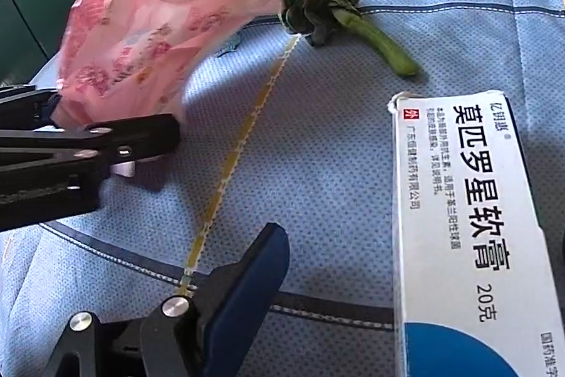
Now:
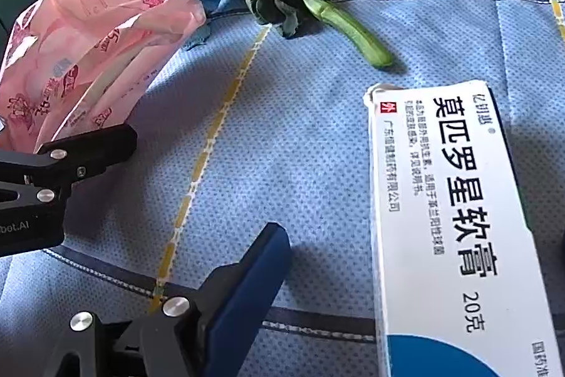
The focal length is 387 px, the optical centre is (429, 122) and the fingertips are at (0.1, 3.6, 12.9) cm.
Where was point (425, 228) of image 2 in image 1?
[443, 224]
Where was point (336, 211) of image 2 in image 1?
[360, 208]
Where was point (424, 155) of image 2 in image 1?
[444, 158]
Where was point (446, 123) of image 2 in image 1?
[465, 129]
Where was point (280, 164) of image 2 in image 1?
[308, 163]
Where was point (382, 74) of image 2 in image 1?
[406, 82]
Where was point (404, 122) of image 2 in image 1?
[425, 128]
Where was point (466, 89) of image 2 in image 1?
[484, 98]
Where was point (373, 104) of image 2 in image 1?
[396, 110]
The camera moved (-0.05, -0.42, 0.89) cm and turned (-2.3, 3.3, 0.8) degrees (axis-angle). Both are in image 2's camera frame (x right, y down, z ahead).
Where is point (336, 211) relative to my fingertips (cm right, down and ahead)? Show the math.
Match in image 1: (360, 208)
Lens distortion: small
Without the rotation = (360, 208) rotated by (2.3, -3.3, -0.8) degrees = (339, 194)
Parallax in y = 194 - 211 = -17 px
Pixels from centre = 194 - 122 = 72 px
Depth = (focal length × move down - pixels from centre × move ahead) / parallax = (387 × (-0.42) - 72 × 0.89) / (-17) = (-162.54 - 64.08) / (-17) = -226.62 / (-17) = 13.3 cm
Right of the camera ≈ -3.4 cm
Down from the camera ≈ 3.2 cm
Offset = (right, down, depth) - fingertips = (-3.4, 3.2, 13.3) - (0.1, 3.6, 12.9) = (-3.5, -0.4, 0.4) cm
Is that point where the fingertips would close? maybe
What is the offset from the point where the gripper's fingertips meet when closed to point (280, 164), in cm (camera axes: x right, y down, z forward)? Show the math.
Match in image 1: (308, 163)
Lens distortion: small
Without the rotation = (308, 163) rotated by (2.3, -3.3, -0.8) degrees = (284, 150)
Parallax in y = 150 - 164 = -14 px
Pixels from centre = 150 - 122 = 28 px
Depth = (focal length × move down - pixels from centre × move ahead) / parallax = (387 × (-0.42) - 28 × 0.89) / (-14) = (-162.54 - 24.92) / (-14) = -187.46 / (-14) = 13.4 cm
Right of the camera ≈ -5.5 cm
Down from the camera ≈ 1.6 cm
Offset = (right, down, depth) - fingertips = (-5.5, 1.6, 13.4) - (0.1, 3.6, 12.9) = (-5.6, -2.0, 0.5) cm
Is that point where the fingertips would close? no
